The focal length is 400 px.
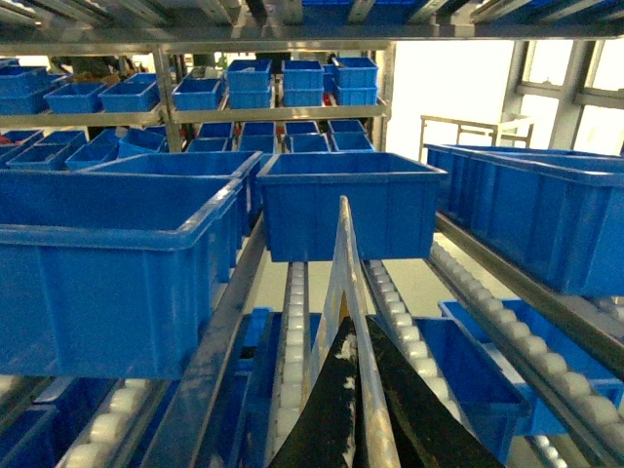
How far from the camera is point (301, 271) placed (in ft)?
2.393

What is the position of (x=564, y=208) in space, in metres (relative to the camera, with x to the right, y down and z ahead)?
(0.331, -0.047, 0.538)

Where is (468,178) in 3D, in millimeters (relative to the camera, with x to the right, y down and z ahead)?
(318, -139, 859)

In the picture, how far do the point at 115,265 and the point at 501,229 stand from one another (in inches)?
25.54

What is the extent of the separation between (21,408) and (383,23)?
0.967 m

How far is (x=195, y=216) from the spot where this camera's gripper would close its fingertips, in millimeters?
345

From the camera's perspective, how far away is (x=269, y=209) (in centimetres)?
69.6

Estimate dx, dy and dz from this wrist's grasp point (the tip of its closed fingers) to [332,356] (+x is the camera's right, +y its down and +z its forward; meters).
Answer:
(-0.007, 0.001, -0.020)

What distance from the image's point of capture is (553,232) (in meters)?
0.570

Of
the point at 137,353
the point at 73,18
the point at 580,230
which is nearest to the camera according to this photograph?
the point at 137,353

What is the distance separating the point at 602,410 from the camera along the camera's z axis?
1.246ft

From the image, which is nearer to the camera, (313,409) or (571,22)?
(313,409)

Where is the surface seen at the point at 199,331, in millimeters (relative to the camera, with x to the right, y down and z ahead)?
(-139, 101, 443)

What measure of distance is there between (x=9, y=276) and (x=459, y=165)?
829 mm

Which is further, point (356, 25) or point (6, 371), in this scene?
point (356, 25)

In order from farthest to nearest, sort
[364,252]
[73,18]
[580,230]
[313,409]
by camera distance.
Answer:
1. [73,18]
2. [364,252]
3. [580,230]
4. [313,409]

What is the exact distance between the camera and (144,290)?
14.83 inches

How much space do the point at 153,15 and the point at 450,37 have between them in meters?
0.700

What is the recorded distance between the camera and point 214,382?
37.2 cm

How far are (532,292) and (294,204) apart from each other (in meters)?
0.411

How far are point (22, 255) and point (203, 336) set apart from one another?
0.189 meters

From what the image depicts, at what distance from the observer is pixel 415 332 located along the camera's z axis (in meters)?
0.524

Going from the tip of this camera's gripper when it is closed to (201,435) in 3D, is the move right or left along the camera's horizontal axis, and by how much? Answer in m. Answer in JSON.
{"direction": "left", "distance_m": 0.108}

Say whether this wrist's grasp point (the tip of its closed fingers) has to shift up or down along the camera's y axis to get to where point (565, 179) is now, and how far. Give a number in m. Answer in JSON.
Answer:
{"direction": "up", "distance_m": 0.108}

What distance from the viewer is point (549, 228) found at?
578mm

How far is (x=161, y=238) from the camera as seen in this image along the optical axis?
352 millimetres

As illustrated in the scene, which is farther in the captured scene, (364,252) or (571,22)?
(571,22)
